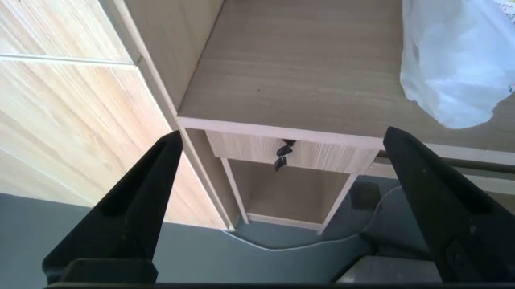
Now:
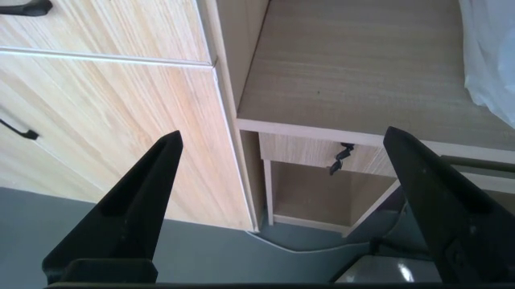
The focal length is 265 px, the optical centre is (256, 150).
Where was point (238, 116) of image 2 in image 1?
[179, 114]
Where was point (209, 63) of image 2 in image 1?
[131, 62]
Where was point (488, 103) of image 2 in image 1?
[418, 98]
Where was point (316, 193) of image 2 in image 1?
[290, 192]
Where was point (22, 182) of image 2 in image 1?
out of view
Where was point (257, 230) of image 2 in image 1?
[232, 229]
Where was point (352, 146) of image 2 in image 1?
[292, 142]
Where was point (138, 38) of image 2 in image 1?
[58, 39]
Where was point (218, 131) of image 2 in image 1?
[161, 129]
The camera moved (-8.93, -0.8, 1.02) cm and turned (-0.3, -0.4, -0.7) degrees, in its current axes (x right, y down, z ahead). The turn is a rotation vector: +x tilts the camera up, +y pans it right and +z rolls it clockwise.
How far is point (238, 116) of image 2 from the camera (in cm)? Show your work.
In image 1: (179, 114)
Lens distortion: small
Corrected for the turn = (179, 114) rotated by (0.3, 0.4, 0.7) degrees = (181, 112)
Shift in x = 181 - 238 = -57 px
Pixels from centre = 181 - 256 = -75 px
Depth = (focal length * move right - pixels from centre * move ahead) / shift = (265 * (-8.93) - (-75) * 1.02) / (-57) = (-2366.45 - (-76.5)) / (-57) = -2289.95 / (-57) = 40.2 cm
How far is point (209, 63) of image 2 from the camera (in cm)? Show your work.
In image 1: (131, 62)
Lens distortion: small
Corrected for the turn = (131, 62) rotated by (0.3, 0.4, 0.7) degrees = (134, 59)
Shift in x = 134 - 209 = -75 px
Pixels from centre = 134 - 256 = -122 px
Depth = (focal length * move right - pixels from centre * move ahead) / shift = (265 * (-8.93) - (-122) * 1.02) / (-75) = (-2366.45 - (-124.44)) / (-75) = -2242.01 / (-75) = 29.9 cm
